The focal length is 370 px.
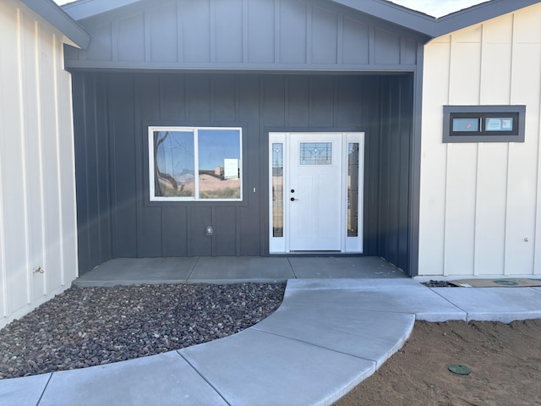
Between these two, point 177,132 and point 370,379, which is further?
point 177,132

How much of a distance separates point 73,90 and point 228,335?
4118 millimetres

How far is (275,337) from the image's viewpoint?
3.54 meters

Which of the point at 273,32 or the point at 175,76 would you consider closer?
the point at 273,32

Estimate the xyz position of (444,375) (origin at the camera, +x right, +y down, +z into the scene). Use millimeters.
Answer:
(1432, 1418, 3064)

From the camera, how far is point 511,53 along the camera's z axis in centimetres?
528

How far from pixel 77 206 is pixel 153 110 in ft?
7.25

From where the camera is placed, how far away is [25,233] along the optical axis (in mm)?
4152

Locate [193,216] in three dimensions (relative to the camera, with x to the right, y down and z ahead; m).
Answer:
(-1.40, 0.24, 6.82)

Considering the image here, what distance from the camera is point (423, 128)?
532 centimetres

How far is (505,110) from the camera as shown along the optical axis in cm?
532

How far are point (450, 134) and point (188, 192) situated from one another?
14.5ft

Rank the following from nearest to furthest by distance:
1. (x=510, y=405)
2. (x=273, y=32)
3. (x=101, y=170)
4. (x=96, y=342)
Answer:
(x=510, y=405) → (x=96, y=342) → (x=273, y=32) → (x=101, y=170)

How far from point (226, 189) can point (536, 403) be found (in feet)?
17.3

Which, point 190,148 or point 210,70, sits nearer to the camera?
point 210,70

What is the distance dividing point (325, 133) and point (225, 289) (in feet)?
11.2

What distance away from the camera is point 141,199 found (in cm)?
671

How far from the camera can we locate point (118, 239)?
672 cm

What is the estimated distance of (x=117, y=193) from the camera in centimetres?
666

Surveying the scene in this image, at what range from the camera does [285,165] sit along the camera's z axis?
22.6 ft

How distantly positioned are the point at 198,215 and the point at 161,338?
11.2 feet

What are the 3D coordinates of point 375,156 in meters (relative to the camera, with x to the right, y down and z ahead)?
(1.92, -0.84, 6.79)

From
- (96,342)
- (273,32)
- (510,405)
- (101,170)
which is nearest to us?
(510,405)
